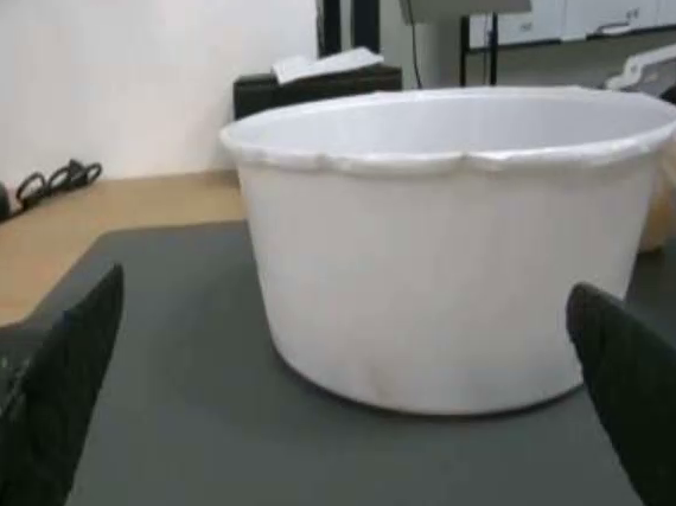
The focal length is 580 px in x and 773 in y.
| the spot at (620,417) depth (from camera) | 4.3 in. |
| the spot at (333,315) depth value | 10.0 in. |
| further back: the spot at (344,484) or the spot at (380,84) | The spot at (380,84). |
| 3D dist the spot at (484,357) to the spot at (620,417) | 5.5 in. |
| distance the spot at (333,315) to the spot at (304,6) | 22.9 in. |
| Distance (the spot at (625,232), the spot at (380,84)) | 17.5 in. |
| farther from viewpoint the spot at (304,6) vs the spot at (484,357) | The spot at (304,6). |
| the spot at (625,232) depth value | 10.1 in. |
